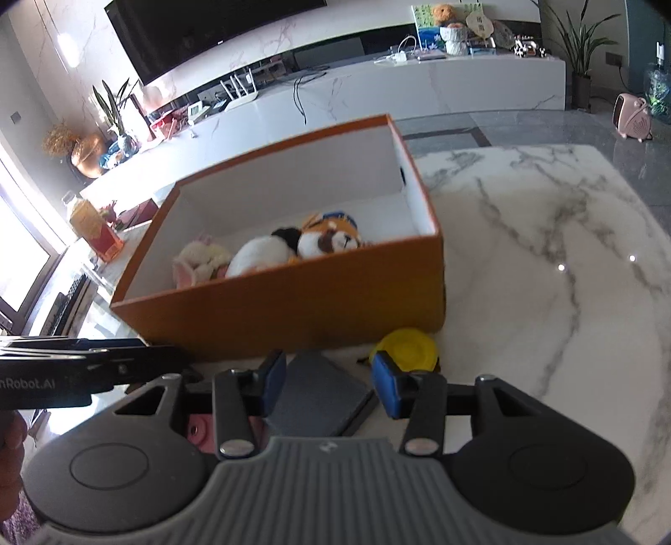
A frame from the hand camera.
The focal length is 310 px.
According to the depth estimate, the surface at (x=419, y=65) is 121.2 cm from the camera.
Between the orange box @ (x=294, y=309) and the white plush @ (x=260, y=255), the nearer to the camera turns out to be the orange box.
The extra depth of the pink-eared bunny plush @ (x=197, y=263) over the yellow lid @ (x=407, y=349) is 6.9 cm.
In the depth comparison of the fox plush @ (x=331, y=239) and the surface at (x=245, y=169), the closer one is the fox plush @ (x=331, y=239).
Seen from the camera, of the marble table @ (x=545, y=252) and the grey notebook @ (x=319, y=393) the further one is the marble table.
